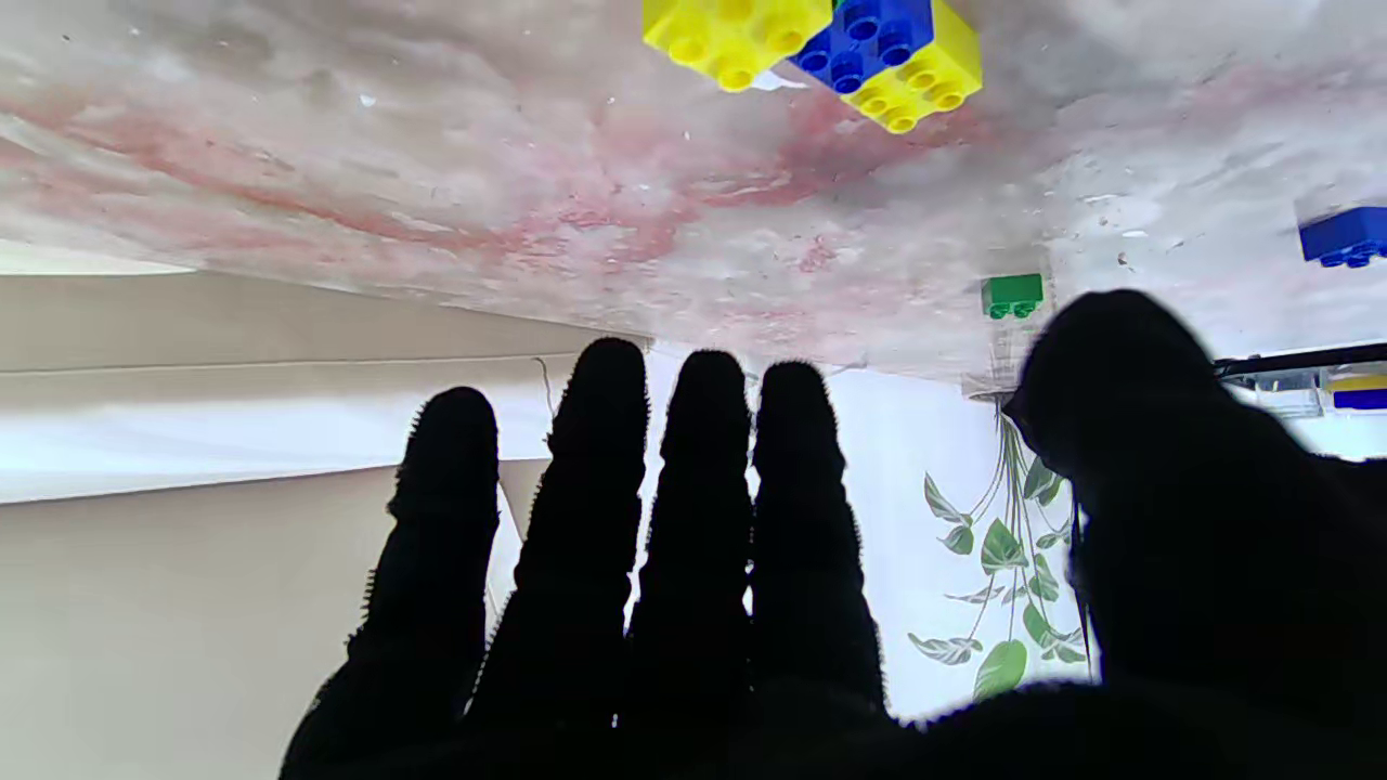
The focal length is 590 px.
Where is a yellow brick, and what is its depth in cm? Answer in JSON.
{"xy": [724, 36], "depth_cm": 13.6}
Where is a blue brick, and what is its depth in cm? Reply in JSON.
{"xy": [879, 30], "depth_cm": 16.6}
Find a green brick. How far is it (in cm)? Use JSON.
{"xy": [1013, 294], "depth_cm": 41.8}
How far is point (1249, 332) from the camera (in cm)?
55.6
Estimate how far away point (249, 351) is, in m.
0.40
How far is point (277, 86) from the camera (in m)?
0.21
